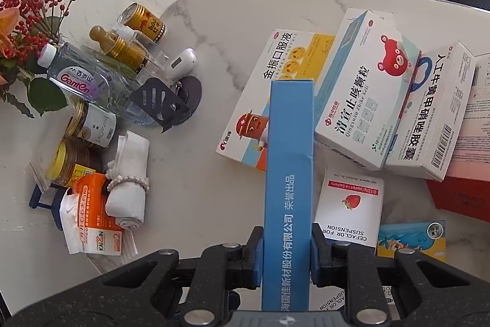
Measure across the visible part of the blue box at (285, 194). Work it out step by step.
Real size: about 2.0 cm
Edges: (265, 194), (312, 196)
Apparent size = sqrt((312 - 265)^2 + (196 - 194)^2) = 47 px
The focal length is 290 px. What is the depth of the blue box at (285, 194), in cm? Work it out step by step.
Depth = focal length * real size / apparent size = 290 * 2.0 / 47 = 12.3 cm
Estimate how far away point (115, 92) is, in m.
0.37
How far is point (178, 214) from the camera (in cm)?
38.6
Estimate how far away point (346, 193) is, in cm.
26.6
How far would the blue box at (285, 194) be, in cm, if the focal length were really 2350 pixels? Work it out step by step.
Depth = focal length * real size / apparent size = 2350 * 2.0 / 47 = 100.0 cm
